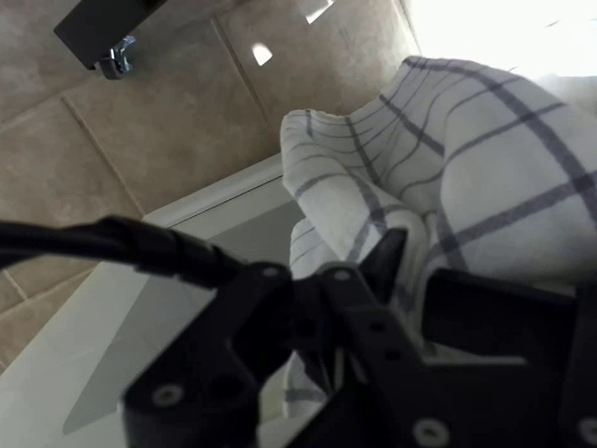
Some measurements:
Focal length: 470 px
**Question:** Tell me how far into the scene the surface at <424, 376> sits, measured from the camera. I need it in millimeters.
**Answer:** Along the camera's viewing axis, the surface at <424, 376> is 85mm out.

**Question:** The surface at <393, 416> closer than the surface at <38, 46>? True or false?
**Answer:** true

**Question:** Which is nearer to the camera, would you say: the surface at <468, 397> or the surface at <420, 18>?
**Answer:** For the surface at <468, 397> versus the surface at <420, 18>, closer to the camera is the surface at <468, 397>.

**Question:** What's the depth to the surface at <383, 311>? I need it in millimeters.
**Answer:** The distance between the lens and the surface at <383, 311> is 106mm.

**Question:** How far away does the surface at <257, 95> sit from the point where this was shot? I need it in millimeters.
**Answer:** Seen from the camera, the surface at <257, 95> lies at a depth of 902mm.

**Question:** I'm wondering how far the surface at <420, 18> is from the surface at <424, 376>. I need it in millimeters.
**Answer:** The Euclidean distance from the surface at <424, 376> to the surface at <420, 18> measures 895mm.

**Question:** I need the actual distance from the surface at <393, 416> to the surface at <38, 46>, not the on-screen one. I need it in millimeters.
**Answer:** A string stretched from the surface at <393, 416> to the surface at <38, 46> would measure 997mm.

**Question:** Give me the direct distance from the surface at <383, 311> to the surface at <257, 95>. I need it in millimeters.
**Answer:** Straight-line distance, the surface at <383, 311> to the surface at <257, 95>: 845mm.

